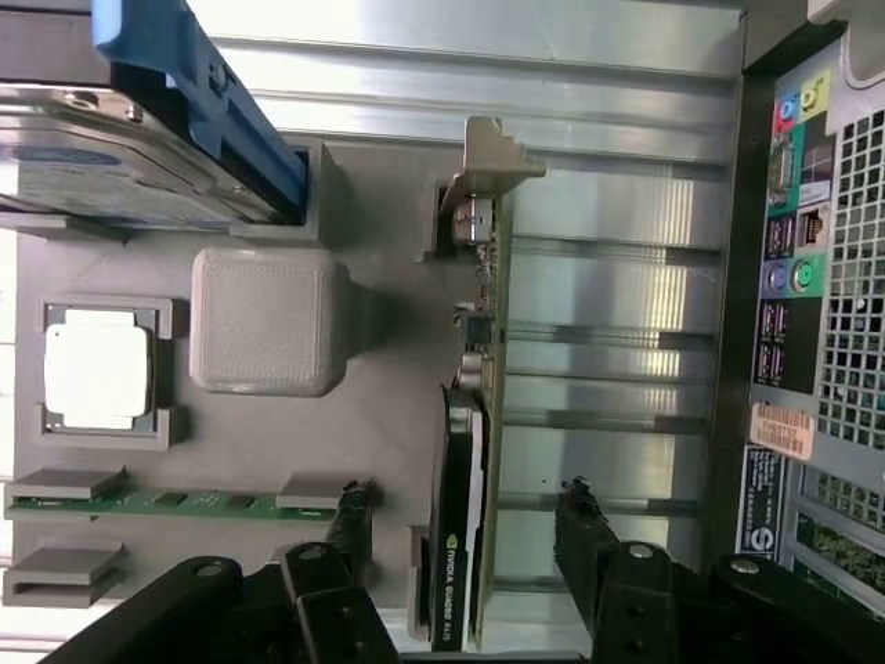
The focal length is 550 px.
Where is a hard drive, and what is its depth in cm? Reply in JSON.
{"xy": [125, 151], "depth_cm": 12.2}
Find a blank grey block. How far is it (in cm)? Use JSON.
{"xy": [267, 321], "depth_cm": 10.3}
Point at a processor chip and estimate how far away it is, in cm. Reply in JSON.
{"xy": [97, 372], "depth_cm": 22.6}
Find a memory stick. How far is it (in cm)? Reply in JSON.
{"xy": [166, 501], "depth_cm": 22.8}
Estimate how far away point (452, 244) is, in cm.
21.8
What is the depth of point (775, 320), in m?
0.224
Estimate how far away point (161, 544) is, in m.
0.244
